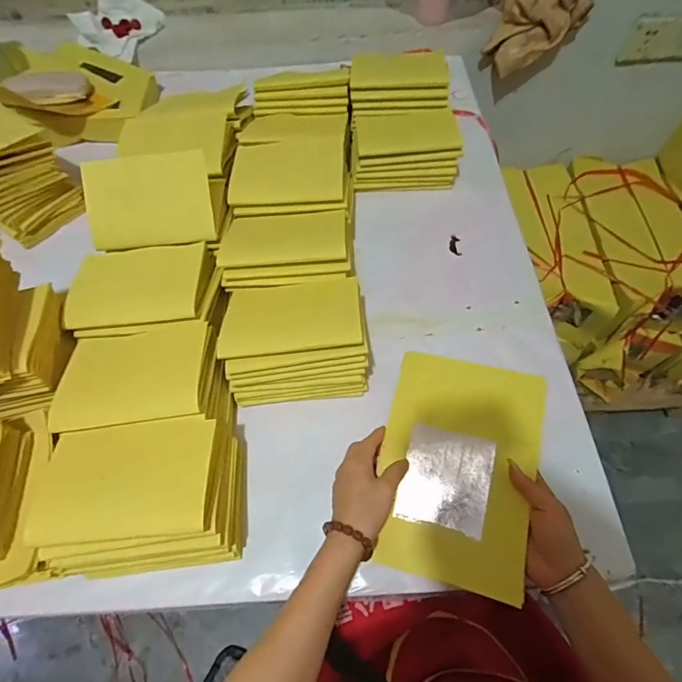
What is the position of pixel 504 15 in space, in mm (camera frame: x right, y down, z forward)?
(338, -672, 897)

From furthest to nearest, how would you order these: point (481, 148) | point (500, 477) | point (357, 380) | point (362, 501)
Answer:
point (481, 148), point (357, 380), point (500, 477), point (362, 501)

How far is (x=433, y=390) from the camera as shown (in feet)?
1.597

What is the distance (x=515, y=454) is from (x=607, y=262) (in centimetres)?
77.0

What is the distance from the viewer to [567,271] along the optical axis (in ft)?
3.368

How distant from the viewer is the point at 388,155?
0.700m

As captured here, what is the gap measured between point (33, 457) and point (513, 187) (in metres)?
1.226

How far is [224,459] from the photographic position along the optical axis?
0.456 meters

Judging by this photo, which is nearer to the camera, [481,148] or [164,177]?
[164,177]

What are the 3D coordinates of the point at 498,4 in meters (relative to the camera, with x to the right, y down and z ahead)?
(0.338, -0.723, 0.933)

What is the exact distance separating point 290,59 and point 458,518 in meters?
0.979

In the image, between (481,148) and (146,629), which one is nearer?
(481,148)

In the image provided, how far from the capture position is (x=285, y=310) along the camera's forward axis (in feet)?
1.674

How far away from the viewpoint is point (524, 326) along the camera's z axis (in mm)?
596

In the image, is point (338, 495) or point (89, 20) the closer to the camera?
point (338, 495)

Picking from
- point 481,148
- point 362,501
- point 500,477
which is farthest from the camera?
point 481,148

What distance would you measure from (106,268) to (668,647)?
1599mm

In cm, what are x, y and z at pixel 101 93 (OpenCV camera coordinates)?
(-45.7, -47.2, 82.8)

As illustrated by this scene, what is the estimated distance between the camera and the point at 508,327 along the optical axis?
0.597m

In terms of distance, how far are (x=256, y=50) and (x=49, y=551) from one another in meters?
1.008

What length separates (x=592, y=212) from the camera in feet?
3.605

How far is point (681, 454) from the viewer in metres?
1.401

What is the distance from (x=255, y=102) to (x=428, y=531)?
0.723m
